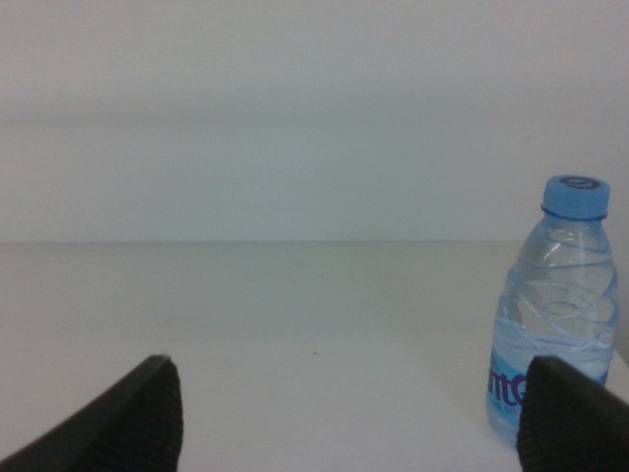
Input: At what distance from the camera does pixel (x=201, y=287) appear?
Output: ~572 millimeters
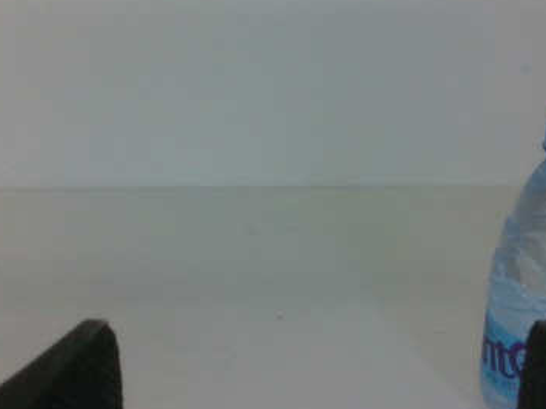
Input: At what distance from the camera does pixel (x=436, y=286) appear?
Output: ~498 millimeters
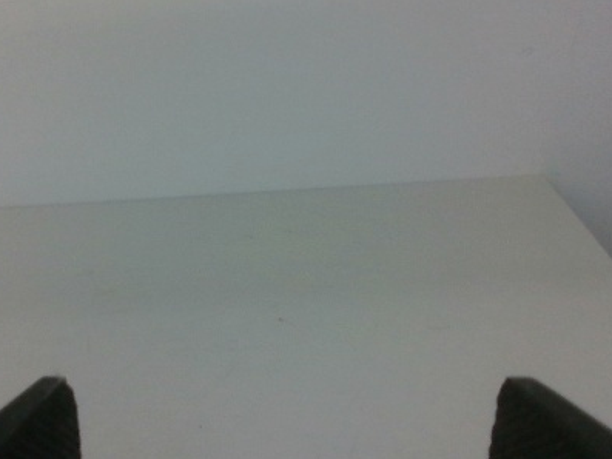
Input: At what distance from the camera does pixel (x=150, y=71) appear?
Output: ~602 millimeters
